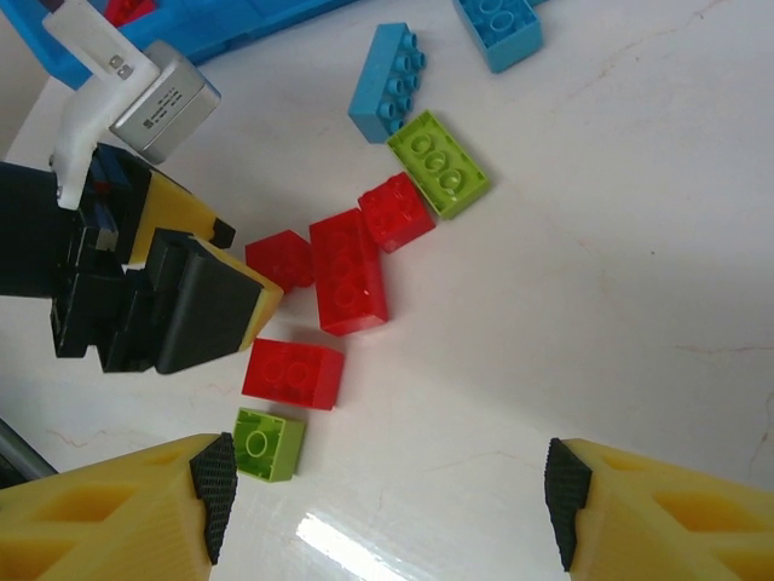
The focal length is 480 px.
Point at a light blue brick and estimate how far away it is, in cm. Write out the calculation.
Pixel: (382, 102)
Edges: (368, 141), (408, 29)
Size in the image = √((408 − 368)² + (141 − 29)²) = 119 px
True size ≈ 6.8 cm
Depth = focal length × true size / size in the image = 480 × 6.8 / 119 = 27.4 cm
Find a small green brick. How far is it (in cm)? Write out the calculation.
Pixel: (439, 166)
Edges: (415, 182), (461, 147)
Size in the image = √((461 − 415)² + (182 − 147)²) = 58 px
True size ≈ 3.2 cm
Depth = focal length × true size / size in the image = 480 × 3.2 / 58 = 26.5 cm
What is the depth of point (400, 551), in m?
0.223
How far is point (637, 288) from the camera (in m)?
0.215
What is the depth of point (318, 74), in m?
0.340
